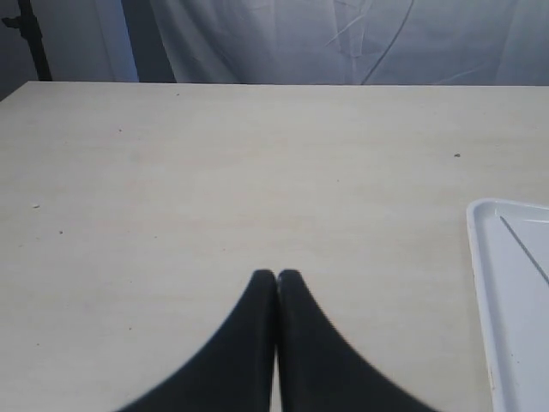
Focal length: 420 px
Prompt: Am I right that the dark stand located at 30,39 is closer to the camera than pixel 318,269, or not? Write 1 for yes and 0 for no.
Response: 0

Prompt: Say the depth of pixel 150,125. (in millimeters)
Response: 554 mm

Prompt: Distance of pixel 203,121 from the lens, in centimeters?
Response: 56.3 cm

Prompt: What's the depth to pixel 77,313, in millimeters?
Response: 318 mm

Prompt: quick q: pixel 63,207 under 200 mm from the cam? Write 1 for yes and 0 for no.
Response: 0

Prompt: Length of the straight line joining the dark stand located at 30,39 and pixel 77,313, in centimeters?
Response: 61.2 cm

